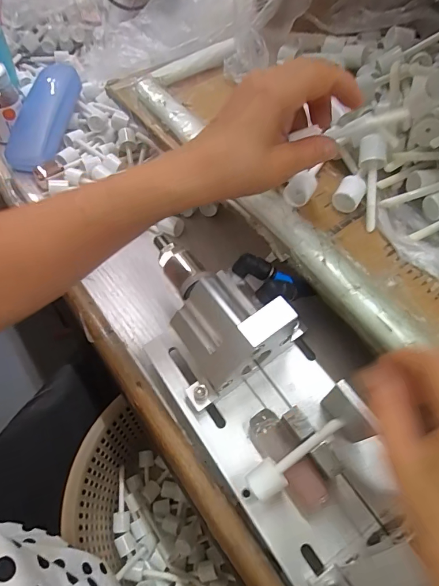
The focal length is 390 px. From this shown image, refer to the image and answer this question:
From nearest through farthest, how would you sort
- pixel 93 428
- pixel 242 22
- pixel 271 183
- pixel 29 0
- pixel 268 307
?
pixel 271 183
pixel 268 307
pixel 242 22
pixel 93 428
pixel 29 0

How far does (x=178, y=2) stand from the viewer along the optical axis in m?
0.49

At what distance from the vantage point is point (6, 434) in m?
0.45

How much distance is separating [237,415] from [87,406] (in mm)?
243

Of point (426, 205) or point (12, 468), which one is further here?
point (12, 468)

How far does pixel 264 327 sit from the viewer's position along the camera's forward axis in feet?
0.84

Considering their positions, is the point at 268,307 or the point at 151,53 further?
the point at 151,53

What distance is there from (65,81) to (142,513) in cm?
56.0

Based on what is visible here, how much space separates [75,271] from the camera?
0.25 meters

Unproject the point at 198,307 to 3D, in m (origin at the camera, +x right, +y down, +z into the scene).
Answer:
(-0.015, 0.010, 0.285)

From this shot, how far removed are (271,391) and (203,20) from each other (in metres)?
0.45

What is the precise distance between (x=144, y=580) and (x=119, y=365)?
0.971ft

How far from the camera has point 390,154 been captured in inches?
12.08

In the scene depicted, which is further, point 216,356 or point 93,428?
point 93,428

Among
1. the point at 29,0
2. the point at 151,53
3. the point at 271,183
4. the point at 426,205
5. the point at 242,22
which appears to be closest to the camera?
the point at 271,183

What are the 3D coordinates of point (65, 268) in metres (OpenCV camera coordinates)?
(-0.098, -0.016, 0.247)

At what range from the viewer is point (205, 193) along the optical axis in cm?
22.8

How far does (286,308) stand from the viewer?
261 millimetres

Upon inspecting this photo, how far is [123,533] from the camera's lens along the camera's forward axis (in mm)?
481

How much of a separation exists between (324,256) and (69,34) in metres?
0.58

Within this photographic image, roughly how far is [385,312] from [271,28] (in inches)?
12.76

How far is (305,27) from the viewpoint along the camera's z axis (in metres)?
0.40

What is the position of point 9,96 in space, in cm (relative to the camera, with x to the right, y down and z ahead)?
(-25.5, -23.9, 47.1)
